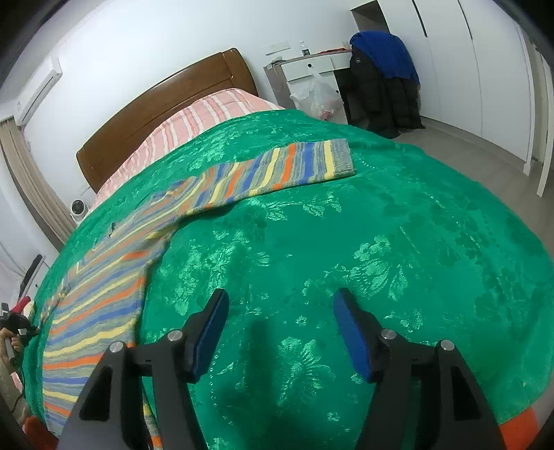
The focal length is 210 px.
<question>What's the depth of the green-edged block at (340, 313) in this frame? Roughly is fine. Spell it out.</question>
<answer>Green-edged block not found</answer>
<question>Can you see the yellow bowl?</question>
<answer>No</answer>
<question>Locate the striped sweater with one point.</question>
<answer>(104, 298)</answer>
